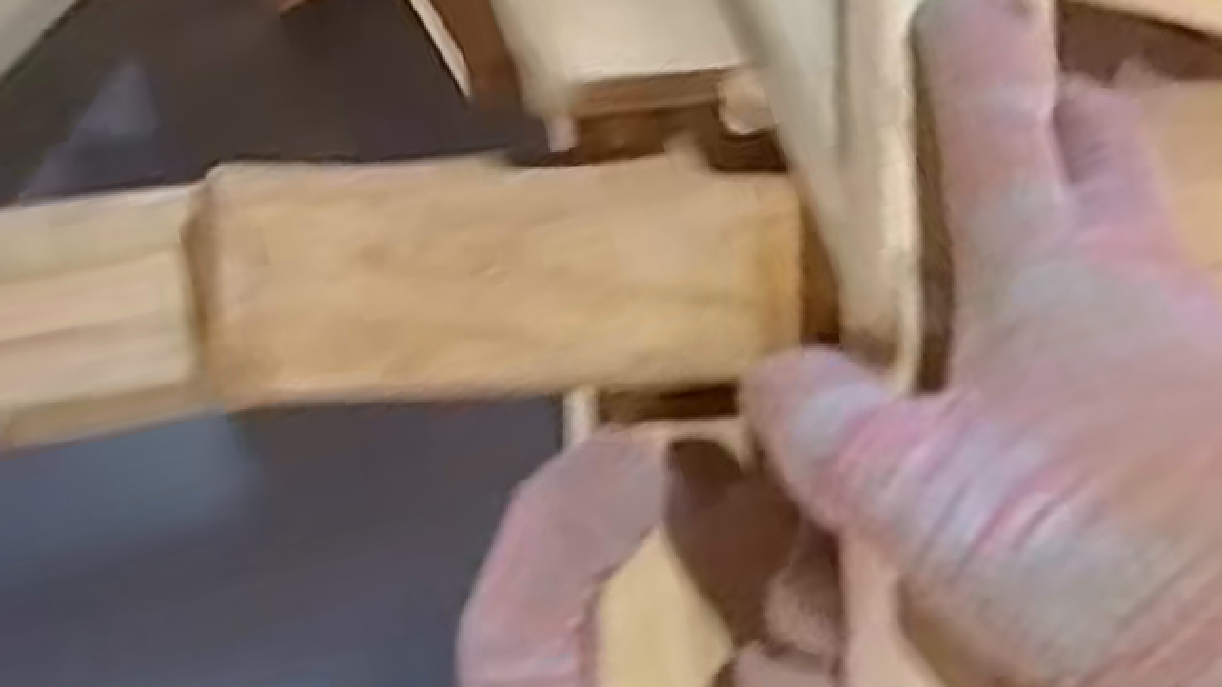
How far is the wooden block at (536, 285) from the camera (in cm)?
32.9
